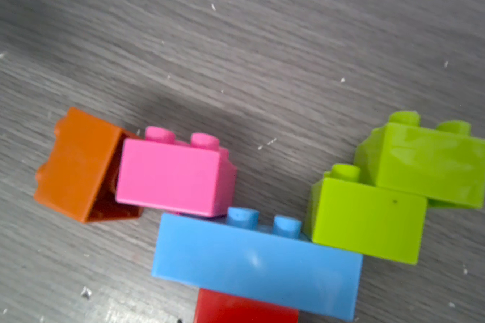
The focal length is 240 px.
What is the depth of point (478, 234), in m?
0.10
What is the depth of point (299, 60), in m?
0.11
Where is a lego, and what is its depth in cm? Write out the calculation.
Position in the image: (76, 177)
Edges: (76, 219), (117, 126)
Apparent size = √((117 - 76)² + (219 - 126)²) = 102 px
Real size ≈ 3.1 cm
Depth = focal length · real size / apparent size = 240 · 3.1 / 102 = 7.3 cm
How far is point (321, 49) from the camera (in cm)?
10.6
